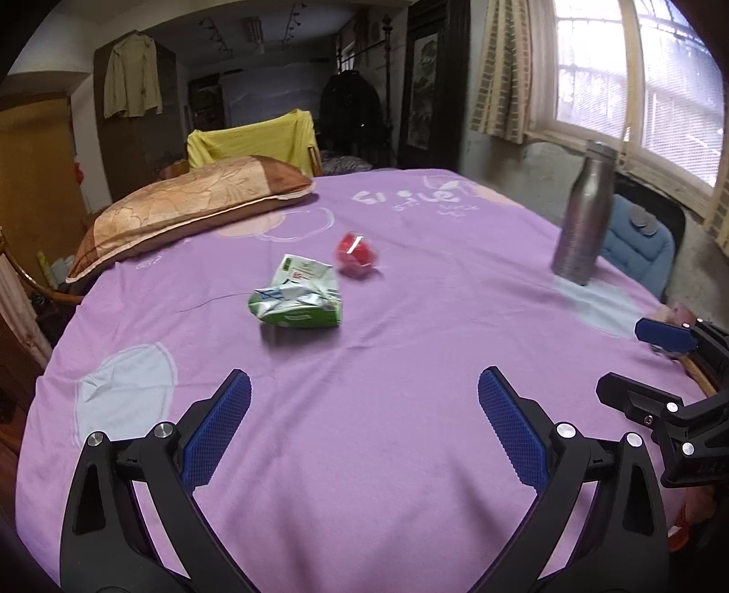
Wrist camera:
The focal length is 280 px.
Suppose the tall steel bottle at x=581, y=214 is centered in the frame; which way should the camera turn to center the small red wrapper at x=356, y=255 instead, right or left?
left
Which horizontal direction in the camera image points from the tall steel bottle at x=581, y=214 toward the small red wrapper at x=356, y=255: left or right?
left
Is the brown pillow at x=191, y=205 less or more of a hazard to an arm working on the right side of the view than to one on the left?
less
